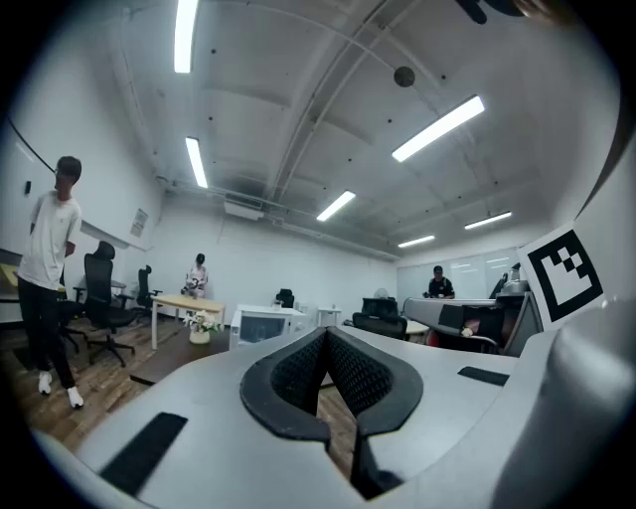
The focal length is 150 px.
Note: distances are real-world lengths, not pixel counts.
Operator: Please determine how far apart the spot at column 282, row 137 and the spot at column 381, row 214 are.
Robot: The distance is about 12.3ft.
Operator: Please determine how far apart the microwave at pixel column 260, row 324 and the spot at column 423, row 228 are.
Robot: The distance is about 20.8ft.
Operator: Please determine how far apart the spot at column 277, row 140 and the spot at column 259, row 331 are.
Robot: The distance is about 9.3ft.
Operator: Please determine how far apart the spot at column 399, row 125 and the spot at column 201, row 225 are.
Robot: The distance is about 16.3ft.
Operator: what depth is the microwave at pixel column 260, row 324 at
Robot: About 3.0ft.
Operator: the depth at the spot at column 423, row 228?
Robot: 17.0ft or so.
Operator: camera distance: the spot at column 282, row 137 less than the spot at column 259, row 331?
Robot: nope
